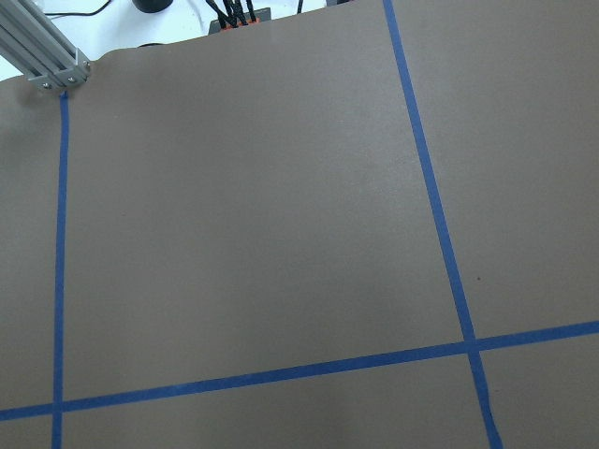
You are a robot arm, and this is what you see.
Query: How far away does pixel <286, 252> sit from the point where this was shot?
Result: ~42.9 centimetres
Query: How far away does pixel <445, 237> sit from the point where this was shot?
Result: ~41.0 centimetres
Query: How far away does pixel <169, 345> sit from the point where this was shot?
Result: ~41.9 centimetres
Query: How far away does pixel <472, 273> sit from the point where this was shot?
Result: ~39.6 centimetres
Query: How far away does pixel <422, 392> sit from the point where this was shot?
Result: ~37.3 centimetres
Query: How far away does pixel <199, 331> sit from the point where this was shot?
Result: ~41.9 centimetres
